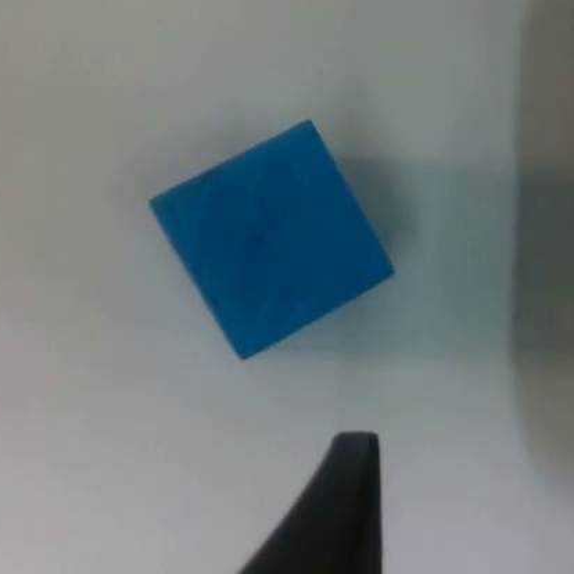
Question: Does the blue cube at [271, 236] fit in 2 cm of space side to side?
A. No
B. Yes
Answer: A

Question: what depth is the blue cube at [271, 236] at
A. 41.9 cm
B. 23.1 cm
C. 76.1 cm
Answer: B

